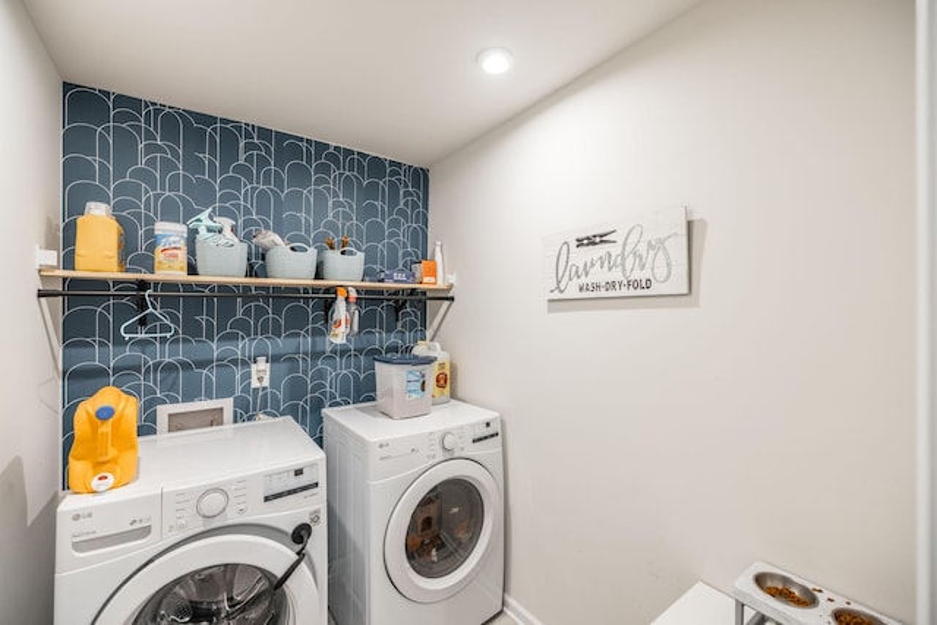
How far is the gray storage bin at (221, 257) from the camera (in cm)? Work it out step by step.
Edge pixels: (195, 257), (248, 257)
Physical span: about 22.4 cm
Apparent span = 248 - 195 = 53 px
Focal length: about 410 px
Distance from the camera = focal length * physical span / apparent span = 410 * 22.4 / 53 = 173.3 cm
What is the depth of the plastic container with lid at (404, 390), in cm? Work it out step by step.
Edge pixels: (403, 354), (403, 419)
Physical span: about 31.6 cm
Apparent span = 419 - 354 = 65 px
Distance from the camera = focal length * physical span / apparent span = 410 * 31.6 / 65 = 199.3 cm
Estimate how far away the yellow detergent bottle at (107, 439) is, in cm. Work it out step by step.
Edge pixels: (103, 387), (103, 492)
Physical span: about 31.5 cm
Apparent span = 492 - 387 = 105 px
Distance from the camera = focal length * physical span / apparent span = 410 * 31.5 / 105 = 123.0 cm
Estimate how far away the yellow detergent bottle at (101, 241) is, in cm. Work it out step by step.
Edge pixels: (98, 201), (98, 272)
Physical span: about 26.6 cm
Apparent span = 272 - 201 = 71 px
Distance from the camera = focal length * physical span / apparent span = 410 * 26.6 / 71 = 153.6 cm
